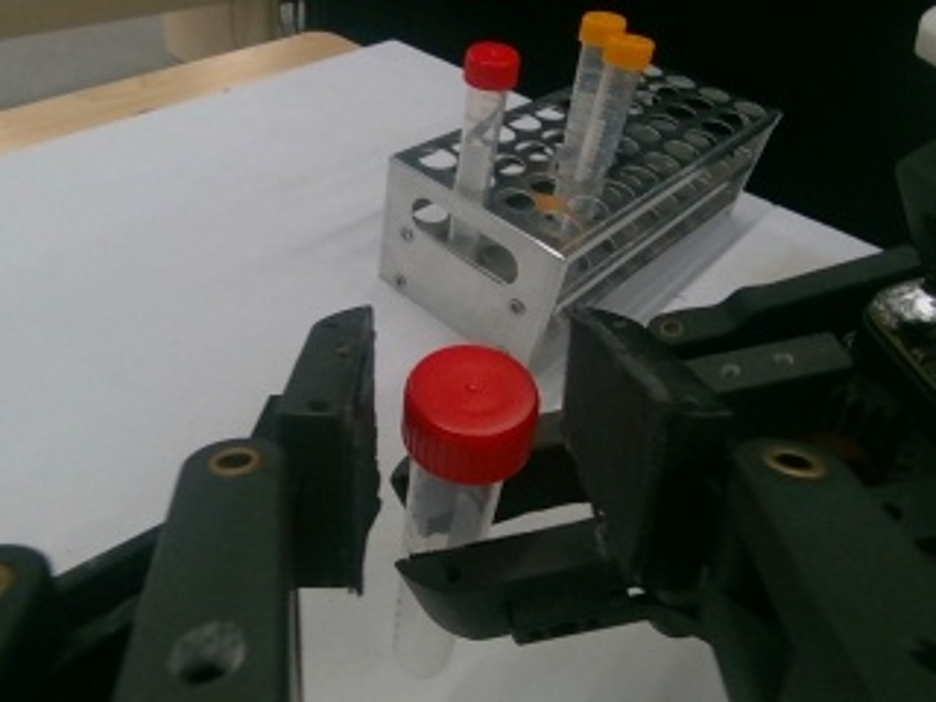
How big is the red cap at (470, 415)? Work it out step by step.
Real size ≈ 2.3 cm
Edges: (470, 346), (470, 484)
Size in the image = 484 - 346 = 138 px
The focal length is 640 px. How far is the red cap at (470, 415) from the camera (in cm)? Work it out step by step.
Depth = focal length × real size / size in the image = 640 × 2.3 / 138 = 10.7 cm
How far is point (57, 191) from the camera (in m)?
0.38
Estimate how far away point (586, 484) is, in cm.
10.0
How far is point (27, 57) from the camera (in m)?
1.99
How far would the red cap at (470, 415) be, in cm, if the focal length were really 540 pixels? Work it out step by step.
Depth = focal length × real size / size in the image = 540 × 2.3 / 138 = 9.0 cm
